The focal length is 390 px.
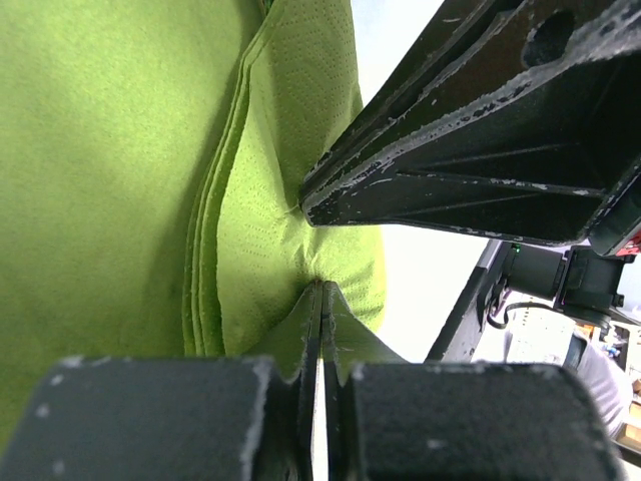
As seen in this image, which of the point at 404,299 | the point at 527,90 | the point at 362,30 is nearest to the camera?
the point at 527,90

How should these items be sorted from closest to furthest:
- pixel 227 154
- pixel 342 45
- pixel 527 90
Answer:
pixel 527 90
pixel 227 154
pixel 342 45

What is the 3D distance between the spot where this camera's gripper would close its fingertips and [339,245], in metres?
0.017

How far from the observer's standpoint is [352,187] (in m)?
0.109

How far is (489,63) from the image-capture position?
7.9 cm

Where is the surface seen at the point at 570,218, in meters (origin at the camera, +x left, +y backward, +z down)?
(-0.068, -0.106, -0.005)

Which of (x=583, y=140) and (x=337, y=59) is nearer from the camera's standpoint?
(x=583, y=140)

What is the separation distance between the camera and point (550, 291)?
1.513 ft

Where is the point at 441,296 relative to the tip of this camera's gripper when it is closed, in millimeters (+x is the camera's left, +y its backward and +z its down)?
(-103, -183, 32)

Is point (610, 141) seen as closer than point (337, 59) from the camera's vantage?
Yes

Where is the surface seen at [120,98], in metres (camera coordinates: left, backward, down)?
(0.041, -0.080, -0.028)

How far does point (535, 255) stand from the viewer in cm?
48.1

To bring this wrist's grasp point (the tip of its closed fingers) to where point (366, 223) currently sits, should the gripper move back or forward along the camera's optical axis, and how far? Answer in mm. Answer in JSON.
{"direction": "back", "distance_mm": 29}

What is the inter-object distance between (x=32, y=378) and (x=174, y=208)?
4.5cm

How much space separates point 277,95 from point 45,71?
0.060 meters

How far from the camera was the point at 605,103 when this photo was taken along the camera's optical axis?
0.081 meters

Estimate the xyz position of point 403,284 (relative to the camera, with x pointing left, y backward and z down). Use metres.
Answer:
(-0.051, -0.247, 0.029)

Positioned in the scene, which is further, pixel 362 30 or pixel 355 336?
pixel 362 30

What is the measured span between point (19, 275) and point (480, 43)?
10.2 cm

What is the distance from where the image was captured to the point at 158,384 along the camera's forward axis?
3.3 centimetres

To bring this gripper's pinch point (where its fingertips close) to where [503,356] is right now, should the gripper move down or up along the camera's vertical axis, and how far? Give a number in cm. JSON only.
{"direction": "down", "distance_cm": 25.0}

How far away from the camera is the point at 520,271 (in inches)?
19.02

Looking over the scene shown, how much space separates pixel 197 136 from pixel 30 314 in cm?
5.2

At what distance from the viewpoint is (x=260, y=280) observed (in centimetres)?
11.7

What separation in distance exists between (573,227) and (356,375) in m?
0.098

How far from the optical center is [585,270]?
1.435 ft

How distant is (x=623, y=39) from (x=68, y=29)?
0.094 m
